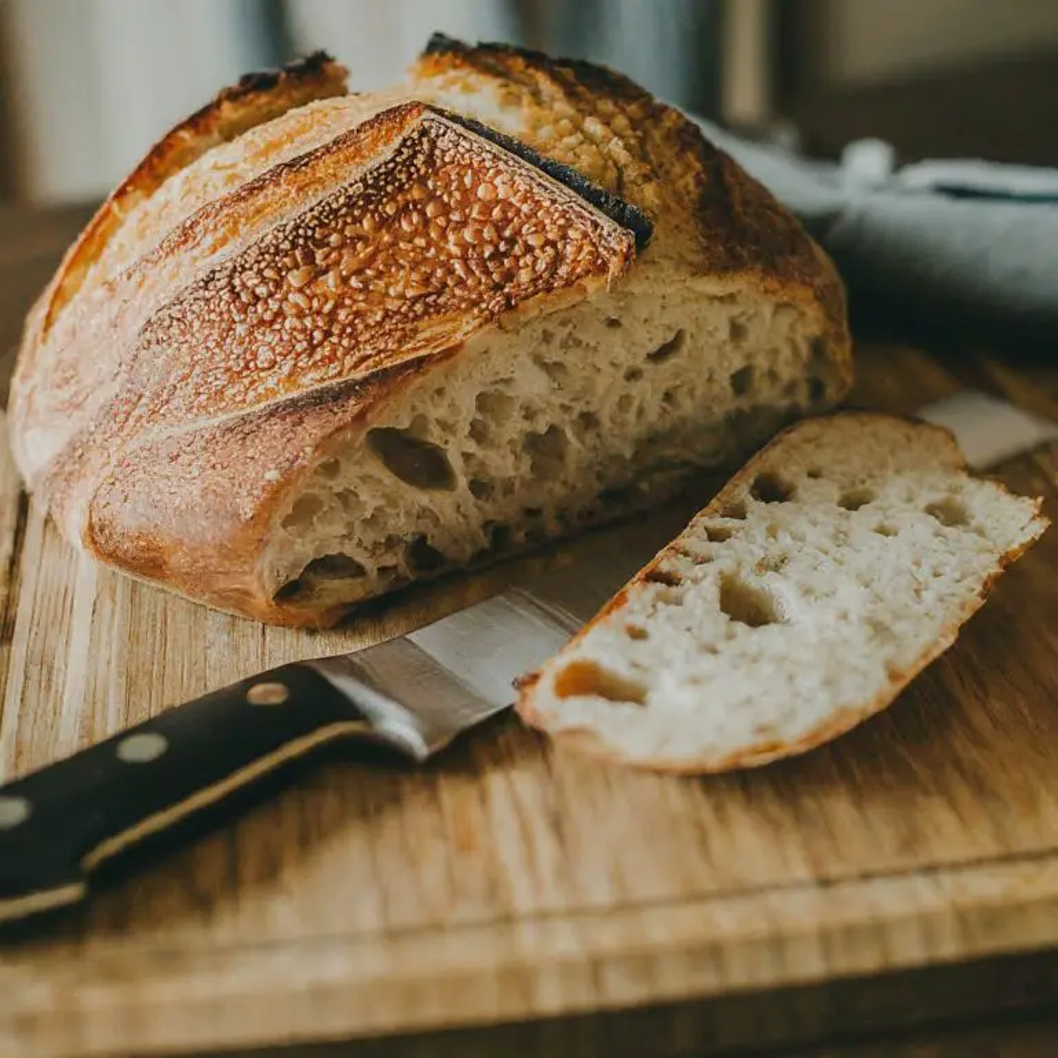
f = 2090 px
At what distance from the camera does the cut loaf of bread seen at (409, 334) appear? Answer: around 498mm
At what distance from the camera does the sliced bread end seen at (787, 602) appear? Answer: around 489mm
